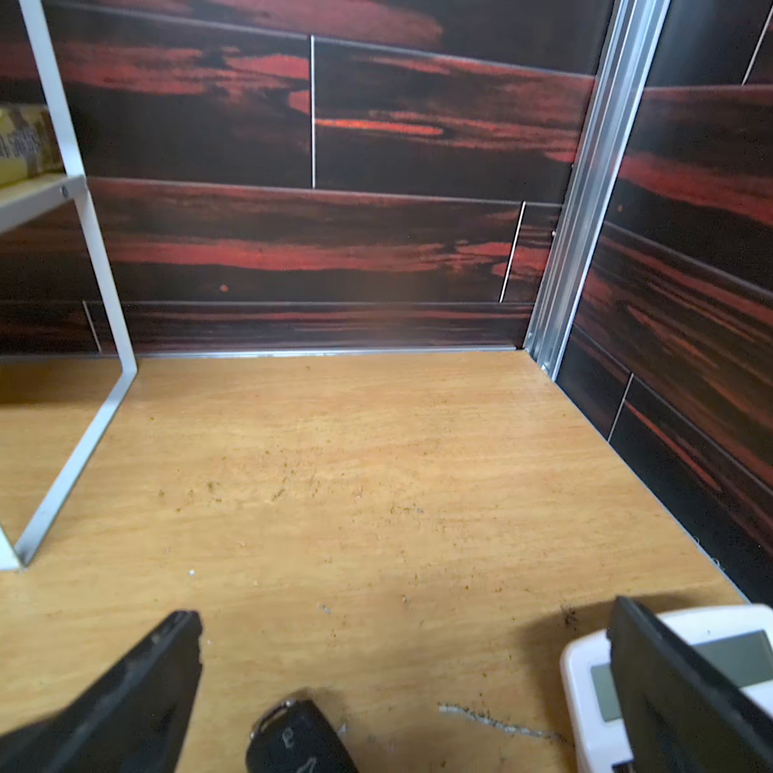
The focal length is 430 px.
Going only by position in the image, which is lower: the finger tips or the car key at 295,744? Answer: the car key at 295,744
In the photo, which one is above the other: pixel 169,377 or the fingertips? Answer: pixel 169,377
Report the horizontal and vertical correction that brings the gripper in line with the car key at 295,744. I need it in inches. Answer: 1.6 in to the left; 4.3 in down
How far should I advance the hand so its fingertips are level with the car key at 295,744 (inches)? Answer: about 1.2 in
